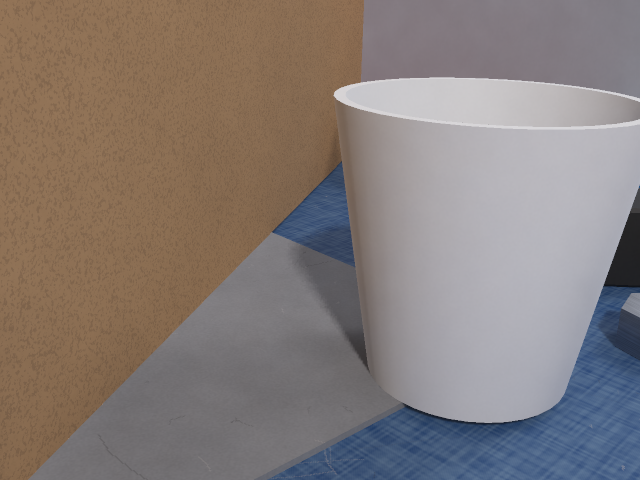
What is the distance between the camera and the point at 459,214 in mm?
161

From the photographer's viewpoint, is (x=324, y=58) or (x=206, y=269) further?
(x=324, y=58)

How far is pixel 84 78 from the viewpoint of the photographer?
0.168 meters

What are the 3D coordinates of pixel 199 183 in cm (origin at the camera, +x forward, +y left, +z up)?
(23.9, 4.0, 1.9)

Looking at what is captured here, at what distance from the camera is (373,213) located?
0.580 feet

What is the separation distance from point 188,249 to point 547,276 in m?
0.118

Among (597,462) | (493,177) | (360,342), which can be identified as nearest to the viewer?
(493,177)

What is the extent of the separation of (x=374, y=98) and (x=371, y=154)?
0.154ft

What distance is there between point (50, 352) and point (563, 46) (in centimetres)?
468.2

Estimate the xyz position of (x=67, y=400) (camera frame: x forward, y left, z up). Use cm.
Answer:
(17.5, 6.1, -3.9)

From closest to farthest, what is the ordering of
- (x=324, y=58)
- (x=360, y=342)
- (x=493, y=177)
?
(x=493, y=177), (x=360, y=342), (x=324, y=58)

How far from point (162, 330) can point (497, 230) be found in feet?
0.368

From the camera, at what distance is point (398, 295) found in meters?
0.180

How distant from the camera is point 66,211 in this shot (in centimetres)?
16.6

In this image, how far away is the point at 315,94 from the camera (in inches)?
14.69

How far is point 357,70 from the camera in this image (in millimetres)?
471

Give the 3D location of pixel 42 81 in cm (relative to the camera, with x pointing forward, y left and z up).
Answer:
(15.3, 5.9, 3.3)

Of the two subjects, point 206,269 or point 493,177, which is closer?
point 493,177

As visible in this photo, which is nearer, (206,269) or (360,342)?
(360,342)

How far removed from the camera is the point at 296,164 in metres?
0.352

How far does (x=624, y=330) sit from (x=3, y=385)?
0.179m

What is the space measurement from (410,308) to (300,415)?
0.041 metres

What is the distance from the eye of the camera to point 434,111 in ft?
0.734
